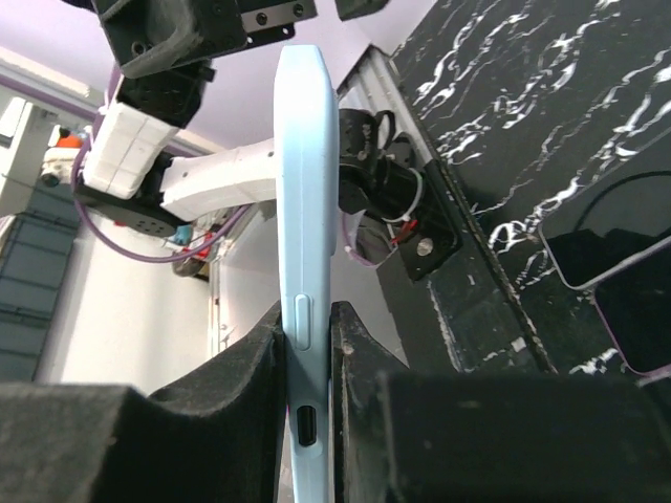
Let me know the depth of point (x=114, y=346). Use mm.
Roughly 2165 millimeters.

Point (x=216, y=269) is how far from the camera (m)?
Somewhere near 1.00 meters.

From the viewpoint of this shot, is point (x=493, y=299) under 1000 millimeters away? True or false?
true

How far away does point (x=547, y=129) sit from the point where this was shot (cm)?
Roughly 40 centimeters.

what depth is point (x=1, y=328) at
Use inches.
Roughly 76 inches.

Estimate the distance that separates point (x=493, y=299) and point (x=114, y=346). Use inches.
approx 86 inches

